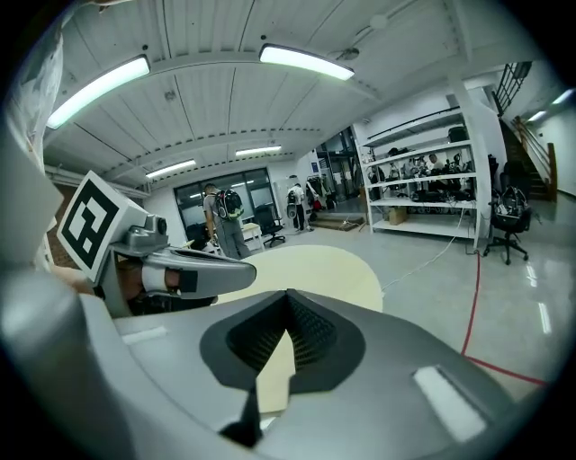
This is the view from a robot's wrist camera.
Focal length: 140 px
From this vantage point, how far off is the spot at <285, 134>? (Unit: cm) 293 centimeters
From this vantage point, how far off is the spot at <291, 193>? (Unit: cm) 437 centimeters
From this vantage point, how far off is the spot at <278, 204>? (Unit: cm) 527 centimeters
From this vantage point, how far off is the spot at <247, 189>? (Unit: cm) 491 centimeters
